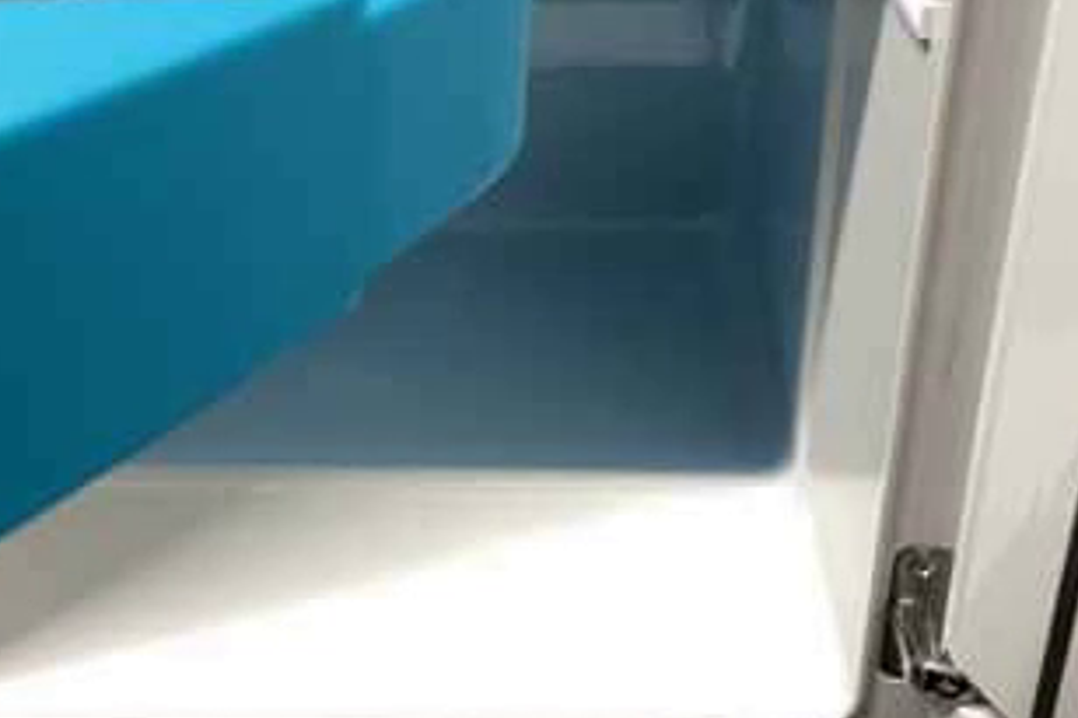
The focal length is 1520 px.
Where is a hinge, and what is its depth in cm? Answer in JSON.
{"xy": [915, 656], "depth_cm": 30.5}
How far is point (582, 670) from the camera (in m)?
0.342
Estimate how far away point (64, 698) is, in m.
0.333
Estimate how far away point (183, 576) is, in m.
0.365
